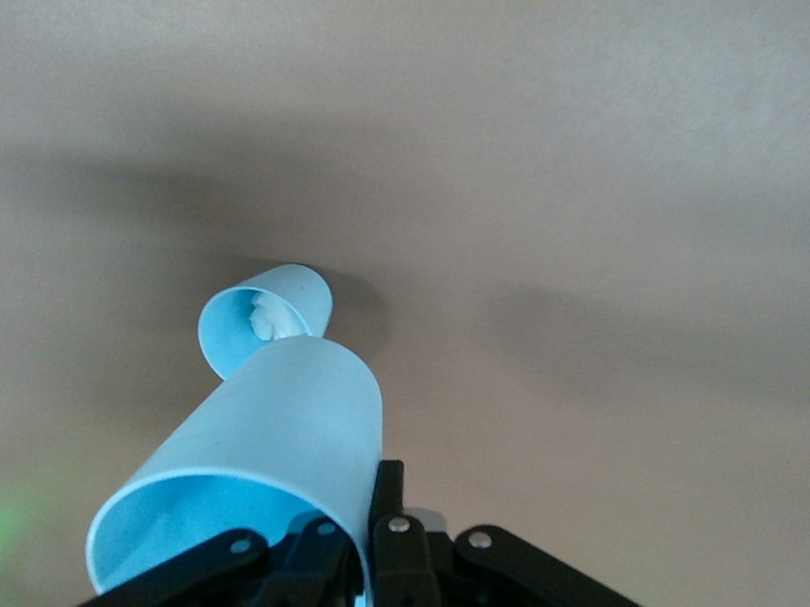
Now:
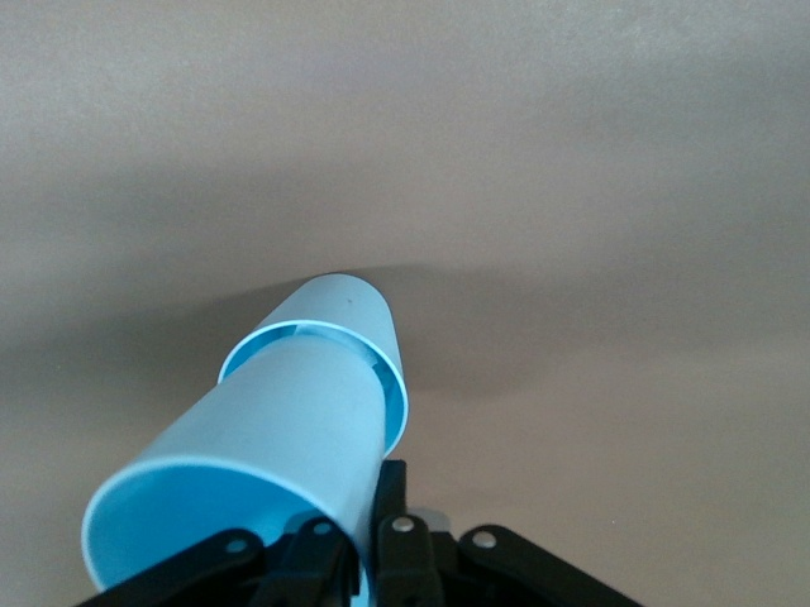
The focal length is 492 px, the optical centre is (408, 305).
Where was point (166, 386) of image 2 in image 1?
[166, 300]
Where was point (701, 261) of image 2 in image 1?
[547, 335]
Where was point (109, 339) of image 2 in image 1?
[139, 256]
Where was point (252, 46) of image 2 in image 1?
[295, 105]
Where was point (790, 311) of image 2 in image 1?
[599, 389]
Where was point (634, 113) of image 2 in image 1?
[524, 225]
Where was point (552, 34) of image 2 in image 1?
[484, 161]
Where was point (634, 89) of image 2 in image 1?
[527, 211]
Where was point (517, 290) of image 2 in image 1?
[421, 314]
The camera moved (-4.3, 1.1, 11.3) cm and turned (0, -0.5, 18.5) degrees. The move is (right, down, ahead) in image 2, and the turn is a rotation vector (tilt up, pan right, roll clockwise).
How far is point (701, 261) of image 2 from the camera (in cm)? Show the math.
Match in image 1: (547, 335)
Lens distortion: small
Corrected for the turn = (547, 335) rotated by (0, 0.5, -18.5) degrees = (554, 289)
Disparity in x = 554 - 701 = -147 px
Pixels from centre = 554 - 408 = 146 px
Depth = (focal length * move right - pixels from centre * move ahead) / disparity = (492 * (-4.3) - 146 * 11.3) / (-147) = (-2115.6 - 1649.8) / (-147) = -3765.4 / (-147) = 25.6 cm
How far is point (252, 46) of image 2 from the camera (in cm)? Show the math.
Match in image 1: (295, 105)
Lens distortion: small
Corrected for the turn = (295, 105) rotated by (0, 0.5, -18.5) degrees = (242, 151)
Disparity in y = 151 - 46 = 105 px
Pixels from centre = 151 - 305 = -154 px
Depth = (focal length * move down - pixels from centre * move ahead) / disparity = (492 * 1.1 - (-154) * 11.3) / 105 = (541.2 - (-1740.2)) / 105 = 2281.4 / 105 = 21.7 cm
